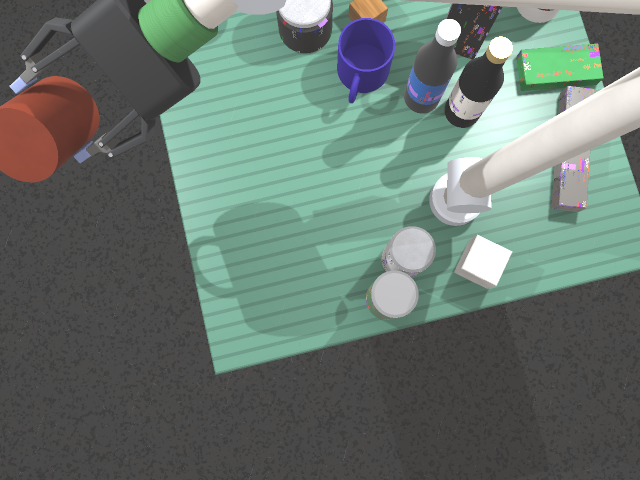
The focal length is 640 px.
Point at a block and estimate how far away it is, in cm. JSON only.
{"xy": [368, 10], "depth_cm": 103.3}
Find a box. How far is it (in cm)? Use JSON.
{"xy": [559, 67], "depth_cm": 103.4}
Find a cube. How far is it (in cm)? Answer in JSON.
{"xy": [483, 262], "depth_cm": 95.7}
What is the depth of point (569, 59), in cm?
103.6
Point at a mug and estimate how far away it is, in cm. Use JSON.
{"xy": [365, 53], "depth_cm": 106.5}
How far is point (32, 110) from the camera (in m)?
0.66
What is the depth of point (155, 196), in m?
1.72
